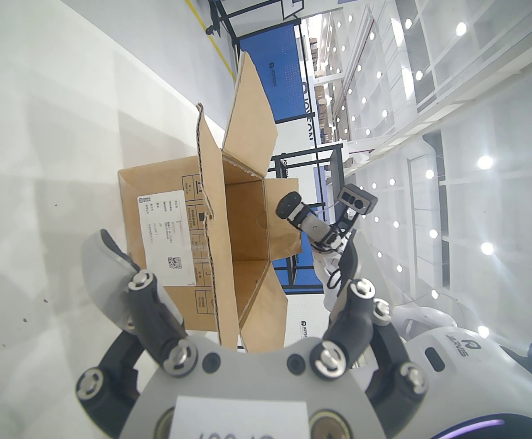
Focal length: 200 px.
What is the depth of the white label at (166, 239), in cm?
27.3
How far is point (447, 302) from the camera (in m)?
3.85
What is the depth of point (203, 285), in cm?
26.3
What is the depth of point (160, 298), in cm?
7.9
